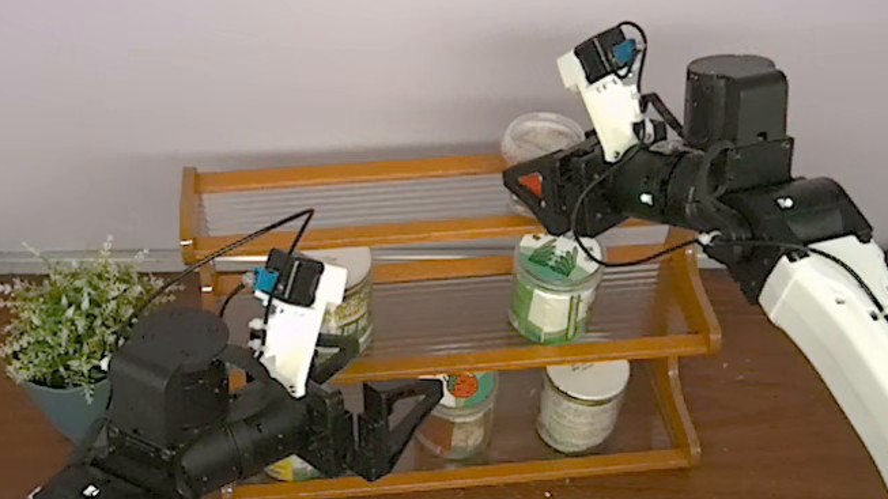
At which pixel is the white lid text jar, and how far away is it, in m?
(578, 400), 0.977 m
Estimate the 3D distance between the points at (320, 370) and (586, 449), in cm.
38.0
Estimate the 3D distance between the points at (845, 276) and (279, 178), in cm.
48.6
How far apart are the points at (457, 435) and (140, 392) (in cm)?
50.1
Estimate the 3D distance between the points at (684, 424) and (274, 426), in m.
0.55
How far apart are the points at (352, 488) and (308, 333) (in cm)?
38.0
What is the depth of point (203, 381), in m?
0.57
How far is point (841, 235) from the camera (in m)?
0.61
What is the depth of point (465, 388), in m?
0.98
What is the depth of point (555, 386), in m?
0.97
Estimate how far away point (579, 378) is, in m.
0.98
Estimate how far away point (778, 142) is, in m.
0.65
